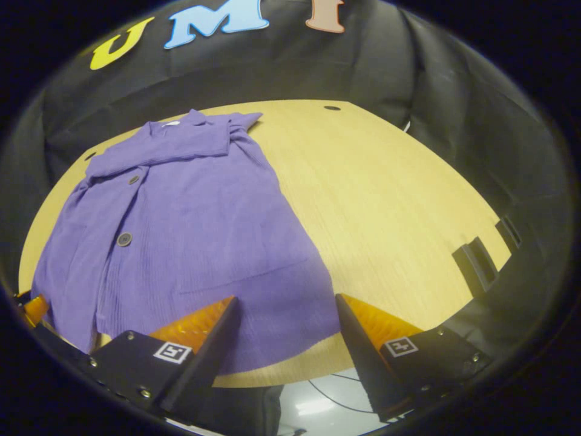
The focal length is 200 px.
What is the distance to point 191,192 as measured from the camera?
209mm

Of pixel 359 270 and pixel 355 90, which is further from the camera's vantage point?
pixel 355 90

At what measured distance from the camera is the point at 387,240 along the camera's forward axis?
0.597ft

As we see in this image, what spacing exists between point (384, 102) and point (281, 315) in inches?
33.18

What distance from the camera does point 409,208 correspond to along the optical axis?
21.6 cm

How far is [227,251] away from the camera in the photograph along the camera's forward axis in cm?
15.9

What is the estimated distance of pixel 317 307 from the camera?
133 millimetres

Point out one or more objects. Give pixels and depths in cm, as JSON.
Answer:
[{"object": "collar", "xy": [166, 142], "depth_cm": 28.1}]

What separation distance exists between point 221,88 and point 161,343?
0.738m

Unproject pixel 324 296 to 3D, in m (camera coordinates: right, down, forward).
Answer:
(0.027, 0.070, 0.140)

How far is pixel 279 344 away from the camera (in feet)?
0.368

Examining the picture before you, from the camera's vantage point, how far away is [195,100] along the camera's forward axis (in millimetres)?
502

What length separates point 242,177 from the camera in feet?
0.760

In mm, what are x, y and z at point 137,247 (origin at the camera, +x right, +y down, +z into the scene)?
(-152, 33, 148)

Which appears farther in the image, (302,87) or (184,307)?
(302,87)

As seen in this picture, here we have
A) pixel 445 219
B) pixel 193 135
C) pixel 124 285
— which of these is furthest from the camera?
pixel 193 135

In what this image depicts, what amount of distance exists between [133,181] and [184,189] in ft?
0.325

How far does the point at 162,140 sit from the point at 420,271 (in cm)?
46.5
